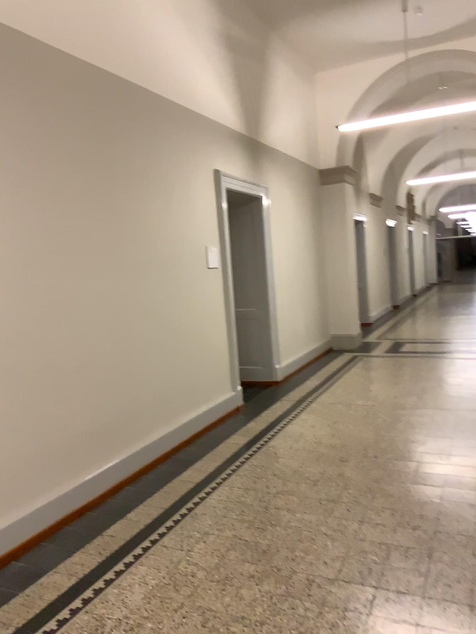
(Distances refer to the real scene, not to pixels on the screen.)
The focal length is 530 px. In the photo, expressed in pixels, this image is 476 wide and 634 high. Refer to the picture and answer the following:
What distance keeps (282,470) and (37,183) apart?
2.55 metres

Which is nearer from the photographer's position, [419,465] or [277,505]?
[277,505]

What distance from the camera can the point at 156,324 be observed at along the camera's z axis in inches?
173

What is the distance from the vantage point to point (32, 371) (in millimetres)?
3164

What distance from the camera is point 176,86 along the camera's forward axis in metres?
4.84

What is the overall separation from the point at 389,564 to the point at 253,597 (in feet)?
2.27

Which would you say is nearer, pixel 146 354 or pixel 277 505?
pixel 277 505

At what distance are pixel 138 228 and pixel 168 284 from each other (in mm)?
599

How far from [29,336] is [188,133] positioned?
272 cm

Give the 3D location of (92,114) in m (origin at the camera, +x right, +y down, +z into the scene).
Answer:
(-1.03, -1.39, 3.74)

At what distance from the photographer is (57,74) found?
3430 mm

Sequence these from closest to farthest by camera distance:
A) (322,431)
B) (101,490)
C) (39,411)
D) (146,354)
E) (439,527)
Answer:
(439,527)
(39,411)
(101,490)
(146,354)
(322,431)

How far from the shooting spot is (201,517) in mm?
3160

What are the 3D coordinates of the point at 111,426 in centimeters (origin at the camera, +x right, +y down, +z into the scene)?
(-91, 85, 384)

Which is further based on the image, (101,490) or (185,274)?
(185,274)

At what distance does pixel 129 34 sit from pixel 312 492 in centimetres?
373

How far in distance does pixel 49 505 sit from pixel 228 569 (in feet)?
4.05

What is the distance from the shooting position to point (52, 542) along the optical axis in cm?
298

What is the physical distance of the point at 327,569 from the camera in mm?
2570

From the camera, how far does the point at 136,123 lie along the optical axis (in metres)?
4.24

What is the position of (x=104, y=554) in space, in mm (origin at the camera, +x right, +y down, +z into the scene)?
(-710, 1310, 2814)

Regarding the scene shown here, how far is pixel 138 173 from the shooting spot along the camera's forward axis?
4242mm

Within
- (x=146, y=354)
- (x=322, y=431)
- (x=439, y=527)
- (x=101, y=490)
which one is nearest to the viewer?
(x=439, y=527)
